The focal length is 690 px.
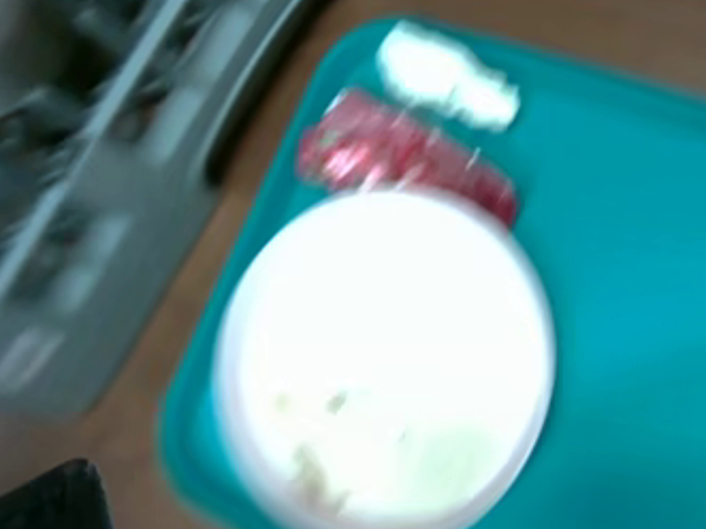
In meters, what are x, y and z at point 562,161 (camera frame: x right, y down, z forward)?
(0.115, -0.057, 0.367)

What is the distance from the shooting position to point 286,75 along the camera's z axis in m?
0.45

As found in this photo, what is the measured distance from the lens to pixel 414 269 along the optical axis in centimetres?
38.0

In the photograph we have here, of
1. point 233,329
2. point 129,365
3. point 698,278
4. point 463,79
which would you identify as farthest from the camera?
point 129,365

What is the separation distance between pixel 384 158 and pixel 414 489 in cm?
17.8

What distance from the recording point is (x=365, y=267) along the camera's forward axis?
391mm

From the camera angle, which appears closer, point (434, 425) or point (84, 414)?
point (434, 425)

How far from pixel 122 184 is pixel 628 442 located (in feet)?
0.97

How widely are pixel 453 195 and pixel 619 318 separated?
108mm

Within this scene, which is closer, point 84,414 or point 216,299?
point 216,299

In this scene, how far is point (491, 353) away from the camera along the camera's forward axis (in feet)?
1.17

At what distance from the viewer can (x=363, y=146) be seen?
1.298 feet

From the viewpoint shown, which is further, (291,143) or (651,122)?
(291,143)

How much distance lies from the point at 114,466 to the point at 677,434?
0.33 metres

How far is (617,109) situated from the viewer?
360 millimetres

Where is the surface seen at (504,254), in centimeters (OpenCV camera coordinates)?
(7.9, -0.5, 35.2)

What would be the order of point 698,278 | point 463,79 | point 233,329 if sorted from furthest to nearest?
point 233,329 → point 463,79 → point 698,278

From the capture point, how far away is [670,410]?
32.5 centimetres

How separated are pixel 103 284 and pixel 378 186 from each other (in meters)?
0.17

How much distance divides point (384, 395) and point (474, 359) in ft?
0.17

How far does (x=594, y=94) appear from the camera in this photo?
363 mm

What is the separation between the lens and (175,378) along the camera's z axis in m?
0.42

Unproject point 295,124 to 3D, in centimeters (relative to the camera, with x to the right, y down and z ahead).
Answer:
(-3.3, -8.4, 41.9)
